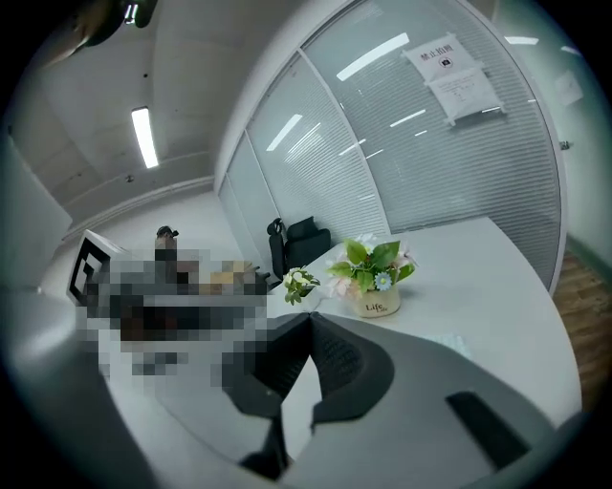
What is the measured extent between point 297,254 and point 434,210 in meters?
1.071

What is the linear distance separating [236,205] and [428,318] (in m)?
2.814

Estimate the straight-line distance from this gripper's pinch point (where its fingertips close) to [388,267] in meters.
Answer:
0.229

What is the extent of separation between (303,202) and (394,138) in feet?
2.831

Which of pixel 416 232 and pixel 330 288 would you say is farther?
pixel 416 232

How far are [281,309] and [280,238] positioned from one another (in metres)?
0.908

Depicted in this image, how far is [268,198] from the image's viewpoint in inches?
64.95

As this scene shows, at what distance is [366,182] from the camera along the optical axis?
0.852 m

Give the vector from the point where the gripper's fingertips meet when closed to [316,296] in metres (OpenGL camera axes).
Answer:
(0.033, -0.134, -0.359)

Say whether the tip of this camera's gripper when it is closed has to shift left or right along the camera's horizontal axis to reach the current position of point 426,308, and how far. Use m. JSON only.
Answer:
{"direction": "right", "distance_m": 0.284}

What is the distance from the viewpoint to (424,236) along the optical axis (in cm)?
60.6

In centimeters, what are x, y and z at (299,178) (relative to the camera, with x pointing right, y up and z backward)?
(-7.6, 55.4, -121.0)

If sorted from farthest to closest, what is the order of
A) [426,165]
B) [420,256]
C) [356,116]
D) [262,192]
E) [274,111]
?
[262,192], [274,111], [356,116], [426,165], [420,256]

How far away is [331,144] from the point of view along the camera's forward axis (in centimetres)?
89.9

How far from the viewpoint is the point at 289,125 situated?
106.0 cm

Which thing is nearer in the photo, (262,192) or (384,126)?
(384,126)

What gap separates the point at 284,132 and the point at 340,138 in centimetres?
59.8

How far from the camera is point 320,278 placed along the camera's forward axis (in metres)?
0.669

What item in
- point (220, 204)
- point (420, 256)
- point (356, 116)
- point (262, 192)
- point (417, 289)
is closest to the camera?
point (417, 289)

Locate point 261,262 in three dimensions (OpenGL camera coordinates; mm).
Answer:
(-838, -380, -2494)

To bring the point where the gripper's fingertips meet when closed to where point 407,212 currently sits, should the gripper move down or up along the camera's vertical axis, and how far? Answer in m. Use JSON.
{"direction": "up", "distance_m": 0.222}

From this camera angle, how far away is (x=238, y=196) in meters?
2.225

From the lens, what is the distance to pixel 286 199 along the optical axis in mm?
1428

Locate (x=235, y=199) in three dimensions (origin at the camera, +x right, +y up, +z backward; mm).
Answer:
(-1285, 741, -2344)

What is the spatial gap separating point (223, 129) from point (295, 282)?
110.98 inches

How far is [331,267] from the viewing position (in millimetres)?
268

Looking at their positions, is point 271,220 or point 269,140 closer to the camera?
point 269,140
